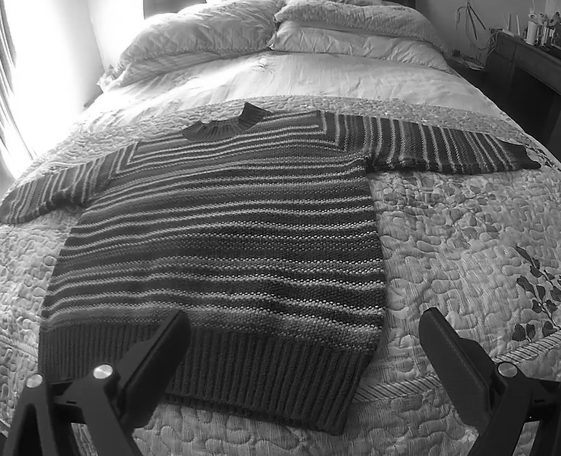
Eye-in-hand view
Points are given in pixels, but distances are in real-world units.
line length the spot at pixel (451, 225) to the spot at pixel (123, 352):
0.450 meters
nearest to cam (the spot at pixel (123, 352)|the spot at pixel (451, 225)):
the spot at pixel (123, 352)
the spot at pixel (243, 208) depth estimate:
0.386 meters
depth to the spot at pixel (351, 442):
0.201 meters
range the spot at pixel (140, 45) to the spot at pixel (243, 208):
1.049 meters
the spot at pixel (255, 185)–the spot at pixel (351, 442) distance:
0.359 meters
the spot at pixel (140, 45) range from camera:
0.901 meters
